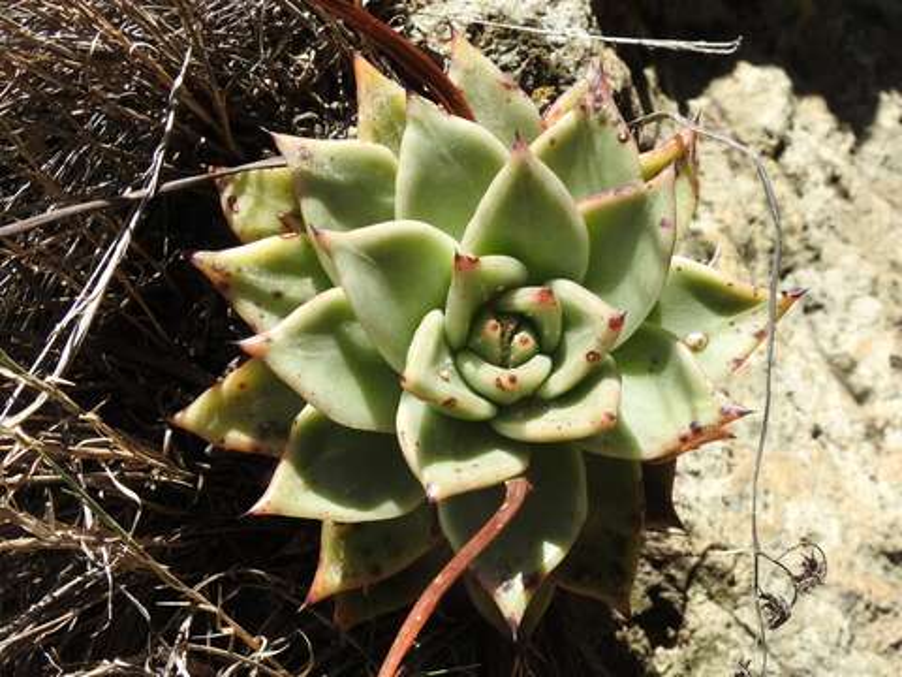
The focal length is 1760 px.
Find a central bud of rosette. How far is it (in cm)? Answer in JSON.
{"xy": [515, 350], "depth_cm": 39.8}
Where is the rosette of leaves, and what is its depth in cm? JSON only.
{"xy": [474, 343], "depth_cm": 40.1}
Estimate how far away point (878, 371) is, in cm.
51.0
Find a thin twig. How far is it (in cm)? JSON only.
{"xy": [600, 38], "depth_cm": 44.9}
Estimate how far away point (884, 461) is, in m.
0.497
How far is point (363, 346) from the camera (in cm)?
39.9
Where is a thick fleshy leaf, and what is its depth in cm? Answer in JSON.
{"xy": [525, 529], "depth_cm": 38.7}
